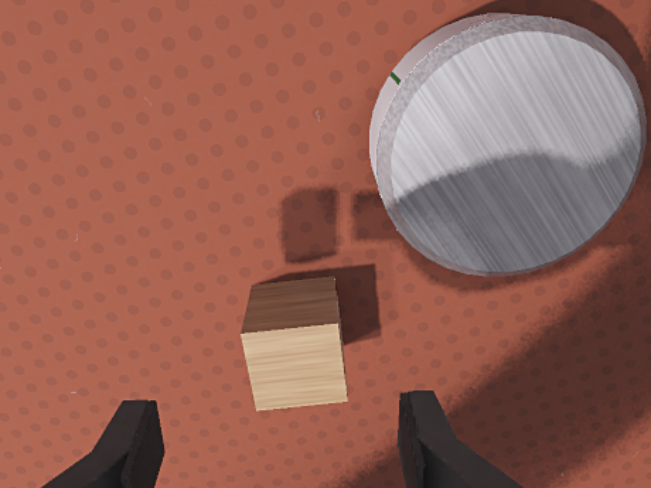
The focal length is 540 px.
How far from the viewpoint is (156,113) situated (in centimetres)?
19.3

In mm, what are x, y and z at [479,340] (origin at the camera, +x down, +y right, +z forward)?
(41, 66, 237)

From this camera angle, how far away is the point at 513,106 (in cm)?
15.9

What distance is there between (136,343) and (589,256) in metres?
0.193

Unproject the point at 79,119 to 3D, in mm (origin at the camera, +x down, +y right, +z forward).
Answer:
(-45, -89, 193)

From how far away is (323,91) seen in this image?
0.190 metres

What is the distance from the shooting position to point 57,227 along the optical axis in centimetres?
21.1

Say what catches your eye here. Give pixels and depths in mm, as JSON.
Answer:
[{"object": "can", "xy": [507, 142], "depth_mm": 164}, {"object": "cube", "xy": [295, 344], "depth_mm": 194}]

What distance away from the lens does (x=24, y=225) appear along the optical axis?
21.1 centimetres

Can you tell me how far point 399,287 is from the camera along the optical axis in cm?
22.5

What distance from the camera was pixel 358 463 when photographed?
26.6 cm

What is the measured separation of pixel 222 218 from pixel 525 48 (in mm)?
123

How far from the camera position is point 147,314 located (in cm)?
22.9
